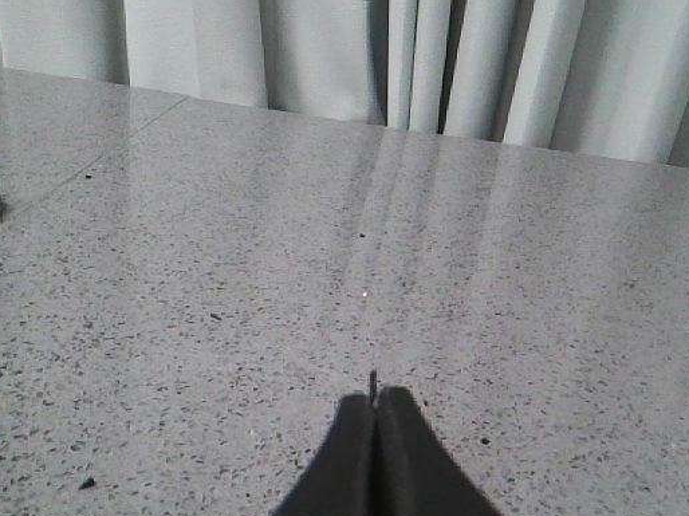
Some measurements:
Q: What distance separates the spot at pixel (410, 97) from the camera? Use a full sentence.
A: From the viewpoint of this photo, the spot at pixel (410, 97) is 24.8 in away.
Q: In terms of depth, which comes first from the camera: the spot at pixel (71, 363) or the spot at pixel (497, 43)? Use a full sentence.
A: Depth-wise, of the spot at pixel (71, 363) and the spot at pixel (497, 43), the nearer is the spot at pixel (71, 363).
Q: i need the depth for the spot at pixel (515, 422)
Use a full sentence.
A: The spot at pixel (515, 422) lies at roughly 9.6 in from the camera.
Q: Work out how far the spot at pixel (142, 436) is from the camera's viewpoint. Use a full sentence.
A: The estimated depth of the spot at pixel (142, 436) from the camera is 8.7 in.
Q: Compute the depth of the spot at pixel (144, 162) in camera coordinates. Use a full sentence.
A: The depth of the spot at pixel (144, 162) is 17.6 in.
